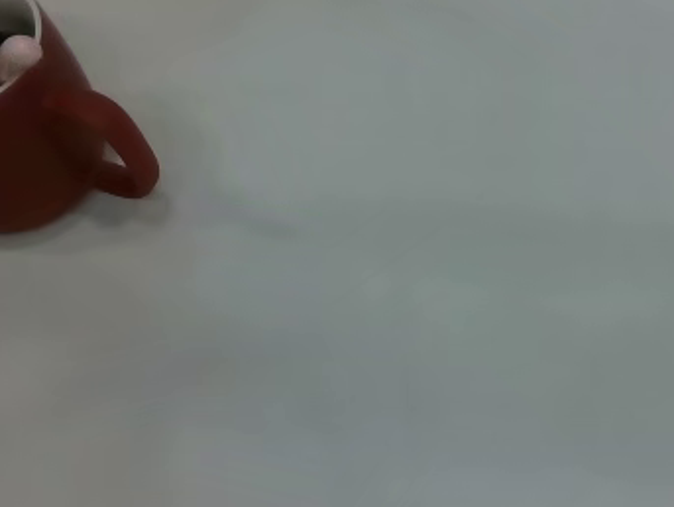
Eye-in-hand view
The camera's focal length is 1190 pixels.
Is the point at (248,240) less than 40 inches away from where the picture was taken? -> Yes.
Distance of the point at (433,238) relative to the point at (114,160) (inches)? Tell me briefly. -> approx 6.1 inches
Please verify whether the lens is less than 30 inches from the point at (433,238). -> Yes.
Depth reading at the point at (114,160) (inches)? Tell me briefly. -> That's 22.7 inches.
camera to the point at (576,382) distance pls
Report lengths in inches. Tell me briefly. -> The point at (576,382) sits about 20.3 inches away.
